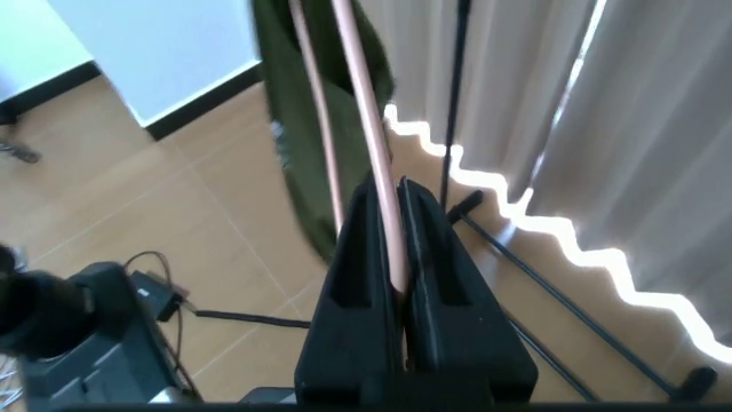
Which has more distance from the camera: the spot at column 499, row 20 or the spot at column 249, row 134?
The spot at column 249, row 134.

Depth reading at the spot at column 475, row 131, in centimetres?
115.1 cm.

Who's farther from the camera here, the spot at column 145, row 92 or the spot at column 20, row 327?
The spot at column 145, row 92.

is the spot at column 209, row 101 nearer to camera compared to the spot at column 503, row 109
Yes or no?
No.

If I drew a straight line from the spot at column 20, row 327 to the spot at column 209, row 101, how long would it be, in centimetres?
150.5 cm.

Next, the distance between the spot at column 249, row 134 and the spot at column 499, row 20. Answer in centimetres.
107.6 cm.

